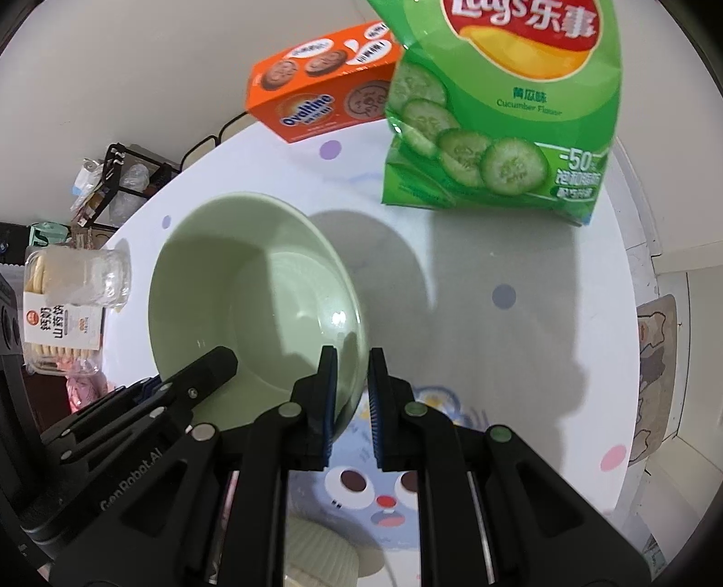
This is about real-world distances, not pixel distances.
(1) Quick check: how far is point (540, 295) from point (392, 224)?
Solution: 0.103m
(2) What's the camera depth reading for point (540, 295)?
Solution: 0.144m
(3) Which is nearest the camera out of point (392, 224) and point (523, 121)?
Solution: point (523, 121)
